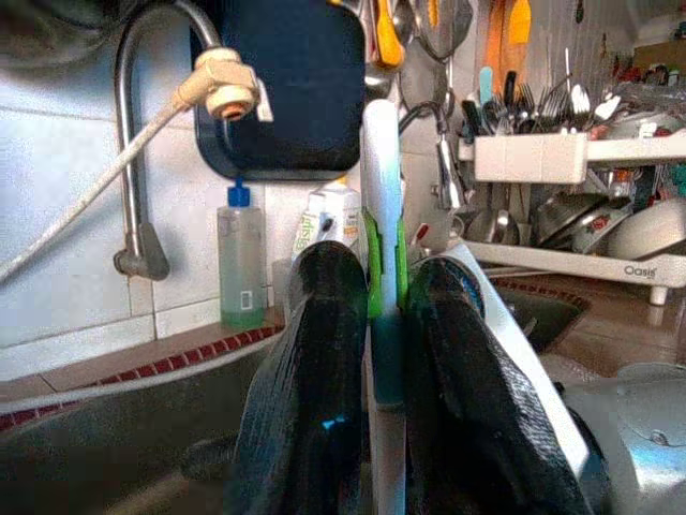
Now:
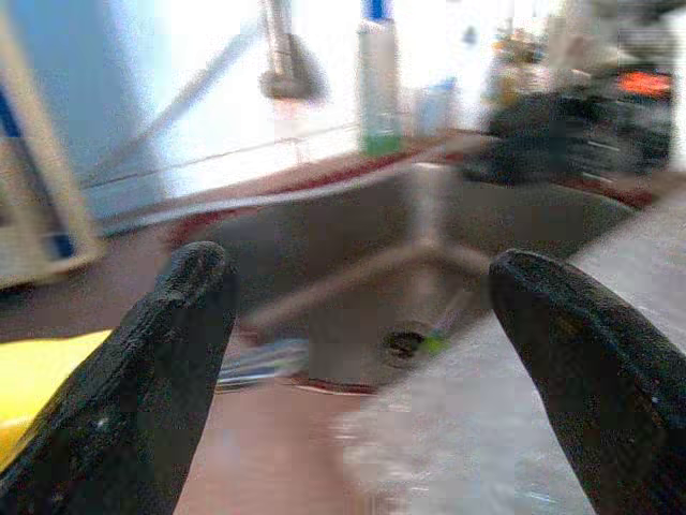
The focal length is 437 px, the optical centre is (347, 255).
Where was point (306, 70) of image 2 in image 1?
[164, 250]
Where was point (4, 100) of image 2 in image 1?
out of view
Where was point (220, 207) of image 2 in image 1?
[32, 405]
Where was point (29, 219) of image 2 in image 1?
out of view
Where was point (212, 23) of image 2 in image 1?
[62, 205]
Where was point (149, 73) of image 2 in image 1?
out of view
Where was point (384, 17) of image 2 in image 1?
[247, 206]
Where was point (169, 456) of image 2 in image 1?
on the gripper
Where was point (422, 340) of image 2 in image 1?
out of view
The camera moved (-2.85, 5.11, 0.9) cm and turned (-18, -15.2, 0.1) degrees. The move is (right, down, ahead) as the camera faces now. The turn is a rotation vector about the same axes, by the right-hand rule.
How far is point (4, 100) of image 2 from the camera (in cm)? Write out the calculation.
In image 1: out of view, so can't triangulate
Estimated depth ≈ 26.8 cm
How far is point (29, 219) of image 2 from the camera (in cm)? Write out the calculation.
In image 1: out of view, so can't triangulate
Estimated depth ≈ 29.3 cm
